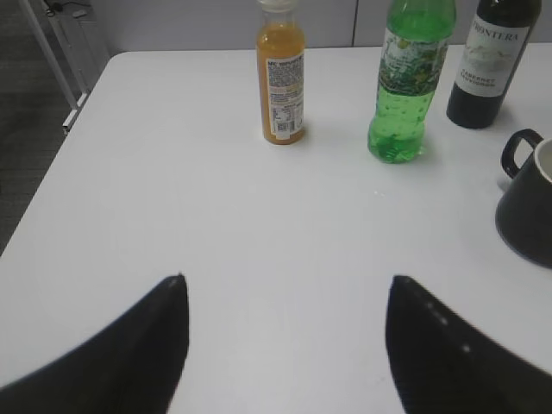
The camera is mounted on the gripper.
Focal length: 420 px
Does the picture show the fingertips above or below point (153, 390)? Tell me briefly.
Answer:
The fingertips appear above point (153, 390) in the picture.
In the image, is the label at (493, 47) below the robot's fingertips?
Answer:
No.
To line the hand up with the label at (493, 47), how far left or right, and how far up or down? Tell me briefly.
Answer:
Move 21.8 centimeters right and 6.0 centimeters up.
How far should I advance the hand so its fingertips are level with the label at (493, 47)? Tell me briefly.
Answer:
The label at (493, 47): 36.6 centimeters.
